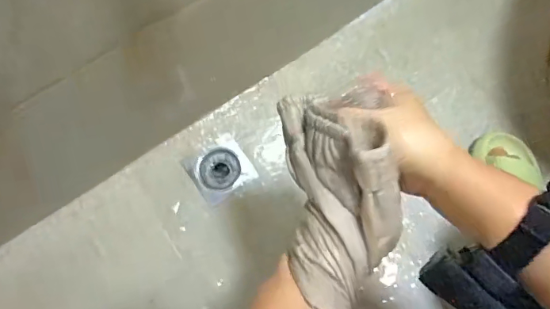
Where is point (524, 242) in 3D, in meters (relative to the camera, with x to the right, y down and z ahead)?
(0.167, 0.059, 0.303)

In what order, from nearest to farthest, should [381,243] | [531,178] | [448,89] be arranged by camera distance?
[381,243] → [531,178] → [448,89]

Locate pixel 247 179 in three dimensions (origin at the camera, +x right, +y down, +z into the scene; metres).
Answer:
(-0.047, 0.043, 0.772)

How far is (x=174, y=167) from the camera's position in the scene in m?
0.776

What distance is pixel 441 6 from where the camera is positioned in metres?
0.845

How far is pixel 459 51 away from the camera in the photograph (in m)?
0.837

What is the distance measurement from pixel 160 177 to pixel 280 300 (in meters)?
0.469

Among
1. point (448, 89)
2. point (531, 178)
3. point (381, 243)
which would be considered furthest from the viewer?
point (448, 89)

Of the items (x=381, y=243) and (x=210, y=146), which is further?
(x=210, y=146)

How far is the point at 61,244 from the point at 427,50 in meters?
0.727

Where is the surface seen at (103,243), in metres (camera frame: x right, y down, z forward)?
(-0.284, 0.148, 0.746)

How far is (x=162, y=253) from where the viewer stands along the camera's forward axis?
2.413ft

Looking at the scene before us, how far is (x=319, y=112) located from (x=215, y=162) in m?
0.430

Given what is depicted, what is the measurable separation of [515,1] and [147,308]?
839 millimetres

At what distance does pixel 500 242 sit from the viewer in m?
0.312

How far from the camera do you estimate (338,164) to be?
350 millimetres

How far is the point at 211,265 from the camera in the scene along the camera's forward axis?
73.4 cm

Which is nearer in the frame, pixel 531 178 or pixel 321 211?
pixel 321 211

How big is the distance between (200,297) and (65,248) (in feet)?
0.777

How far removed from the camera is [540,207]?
0.300 m

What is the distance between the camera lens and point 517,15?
833 mm

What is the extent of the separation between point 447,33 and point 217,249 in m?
0.574

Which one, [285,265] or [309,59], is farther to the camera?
[309,59]
